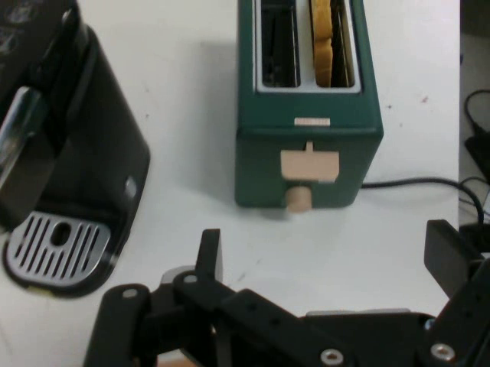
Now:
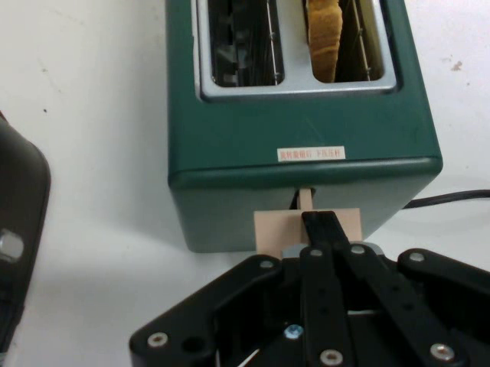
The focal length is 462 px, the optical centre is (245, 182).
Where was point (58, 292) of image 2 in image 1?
[152, 225]
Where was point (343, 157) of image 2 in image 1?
[329, 124]
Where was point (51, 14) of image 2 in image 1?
[152, 56]
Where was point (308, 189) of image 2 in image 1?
[311, 142]
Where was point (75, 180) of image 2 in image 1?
[164, 159]
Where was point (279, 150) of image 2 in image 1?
[295, 118]
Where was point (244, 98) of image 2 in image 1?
[278, 93]
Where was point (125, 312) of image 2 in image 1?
[194, 239]
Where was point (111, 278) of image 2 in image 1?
[185, 219]
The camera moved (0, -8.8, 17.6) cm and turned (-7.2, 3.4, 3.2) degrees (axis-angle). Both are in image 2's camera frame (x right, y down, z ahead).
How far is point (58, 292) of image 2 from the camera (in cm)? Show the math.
Same point in image 1: (152, 225)
Lens distortion: small
With the camera's turn undone = (152, 225) rotated by (7.2, -3.4, -3.2) degrees = (125, 173)
Parallax in y = 173 - 292 = -119 px
Pixels from centre = 173 - 182 = -9 px
Depth = (focal length * move down - pixels from centre * move ahead) / parallax = (462 * (-8.8) - (-9) * 17.6) / (-119) = (-4065.6 - (-158.4)) / (-119) = -3907.2 / (-119) = 32.8 cm
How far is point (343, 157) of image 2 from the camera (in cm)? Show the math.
Same point in image 1: (329, 124)
Lens distortion: small
With the camera's turn undone = (329, 124) rotated by (7.2, -3.4, -3.2) degrees = (298, 61)
Parallax in y = 61 - 157 = -96 px
Pixels from centre = 61 - 182 = -121 px
Depth = (focal length * move down - pixels from centre * move ahead) / parallax = (462 * (-8.8) - (-121) * 17.6) / (-96) = (-4065.6 - (-2129.6)) / (-96) = -1936 / (-96) = 20.2 cm
